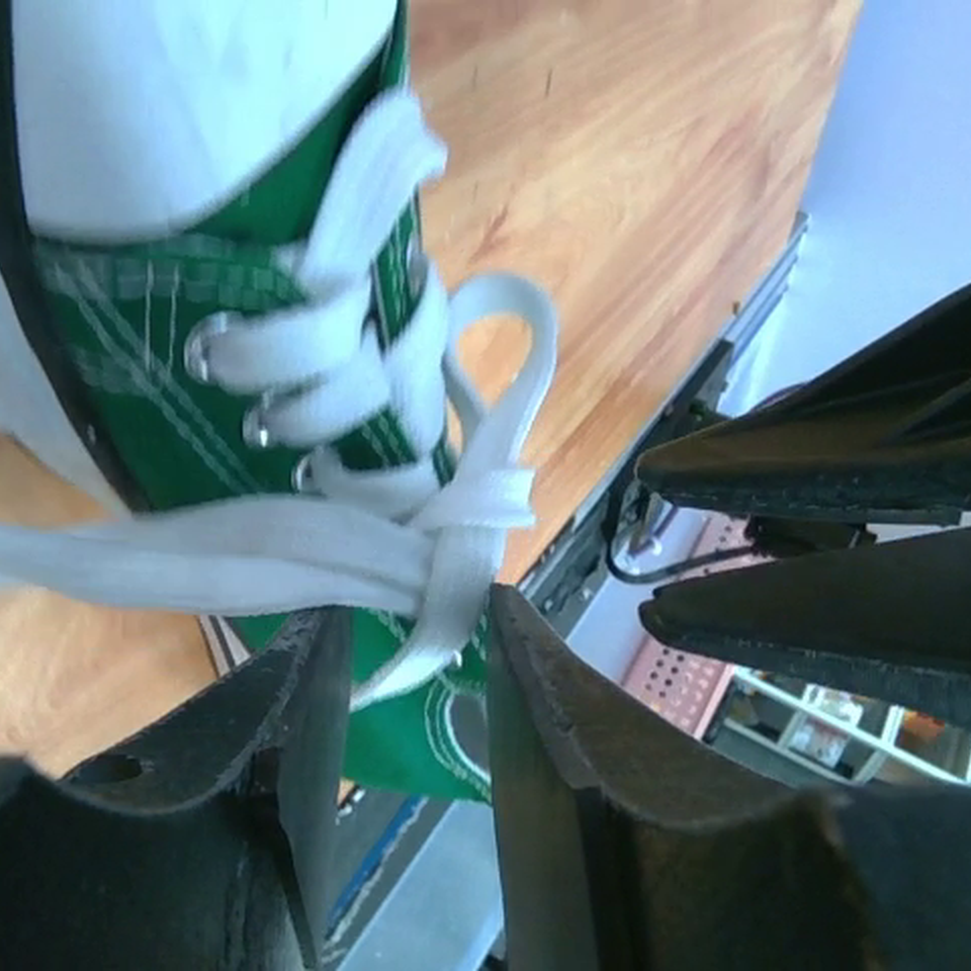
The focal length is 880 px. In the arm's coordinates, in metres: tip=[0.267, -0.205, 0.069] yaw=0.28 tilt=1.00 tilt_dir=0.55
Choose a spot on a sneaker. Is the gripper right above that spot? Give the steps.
Sneaker: pixel (122, 172)
Where the gripper would land: (156, 467)
Gap right in the picture: about -0.028 m
Gap up in the picture: about 0.075 m
Picture right, in the arm's axes = (cos(yaw), sin(yaw)) = (cos(0.28), sin(0.28)) = (0.961, 0.276)
Picture up, in the arm's axes = (-sin(yaw), cos(yaw)) = (-0.276, 0.961)
Move = gap right * picture right + gap up * picture up = -0.028 * (0.961, 0.276) + 0.075 * (-0.276, 0.961) = (-0.048, 0.064) m
Goal = tip + move = (0.267, -0.205) + (-0.048, 0.064) = (0.219, -0.141) m
Distance to move = sqrt((-0.048)^2 + 0.064^2) = 0.080 m
Lined up (within 0.02 m)? 0.080 >= 0.02, so no
